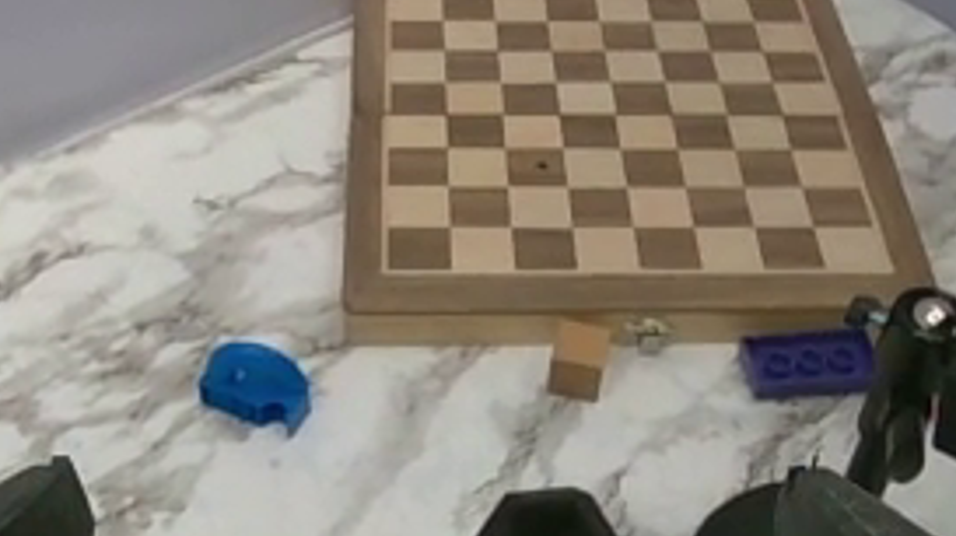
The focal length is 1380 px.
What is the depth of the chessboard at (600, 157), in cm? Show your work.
True size ≈ 28.7 cm
Opposite edges: (351, 157), (891, 157)
Size in pixels = 891 - 351 = 540 px
Distance from the camera = focal length * true size / size in pixels = 1380 * 28.7 / 540 = 73.3 cm
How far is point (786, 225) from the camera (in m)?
0.693
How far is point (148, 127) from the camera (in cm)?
76.9
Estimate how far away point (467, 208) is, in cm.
69.4
